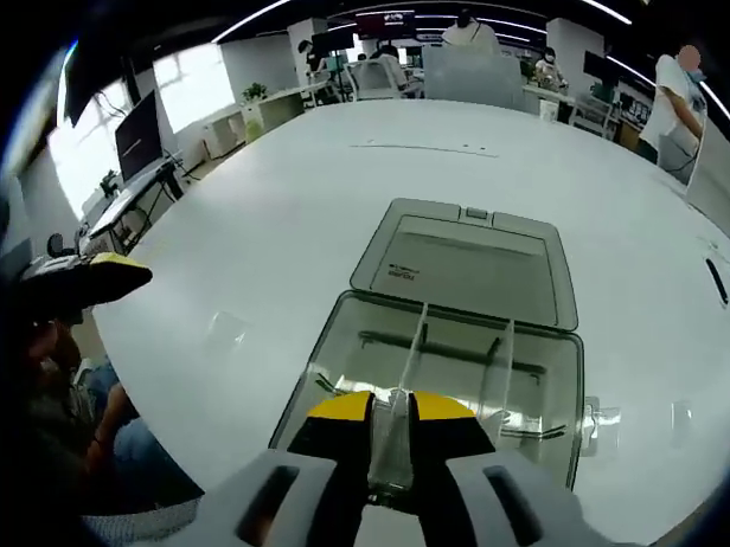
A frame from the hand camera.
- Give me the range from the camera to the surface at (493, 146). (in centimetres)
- Approximately 41.6cm.
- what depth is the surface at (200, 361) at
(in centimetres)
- Somewhere near 19.4cm.
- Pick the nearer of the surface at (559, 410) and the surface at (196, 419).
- I'd say the surface at (559, 410).
